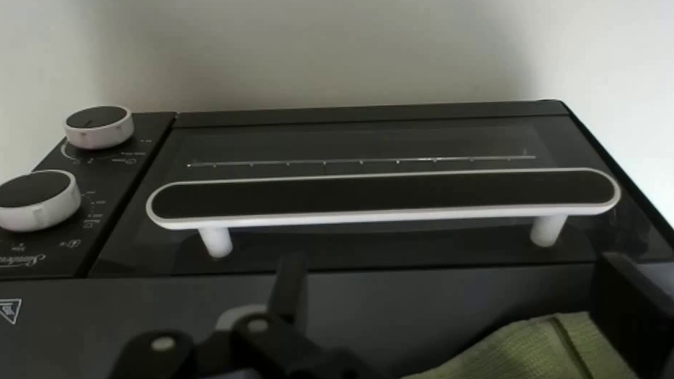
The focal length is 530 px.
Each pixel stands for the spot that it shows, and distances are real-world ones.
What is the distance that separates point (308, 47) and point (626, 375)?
297 mm

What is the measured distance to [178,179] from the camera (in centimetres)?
32.8

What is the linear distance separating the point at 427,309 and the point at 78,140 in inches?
9.60

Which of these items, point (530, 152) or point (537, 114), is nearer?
point (530, 152)

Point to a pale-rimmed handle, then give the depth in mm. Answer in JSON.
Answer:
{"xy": [386, 195], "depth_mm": 230}

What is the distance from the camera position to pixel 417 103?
0.419 metres

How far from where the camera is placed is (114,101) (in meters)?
0.423

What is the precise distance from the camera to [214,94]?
419 millimetres

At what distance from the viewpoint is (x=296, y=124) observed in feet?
1.240

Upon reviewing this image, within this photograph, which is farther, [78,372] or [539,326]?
[78,372]

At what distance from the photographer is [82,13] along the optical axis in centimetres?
39.6

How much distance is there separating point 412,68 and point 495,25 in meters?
0.067

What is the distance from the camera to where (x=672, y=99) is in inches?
16.22

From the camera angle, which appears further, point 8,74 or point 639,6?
point 8,74

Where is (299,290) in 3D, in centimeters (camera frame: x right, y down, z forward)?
(-0.9, 2.6, 13.4)

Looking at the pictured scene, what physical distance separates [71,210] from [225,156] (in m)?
0.099

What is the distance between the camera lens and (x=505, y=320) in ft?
0.835

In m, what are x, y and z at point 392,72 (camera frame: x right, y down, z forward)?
(0.043, -0.090, 0.409)
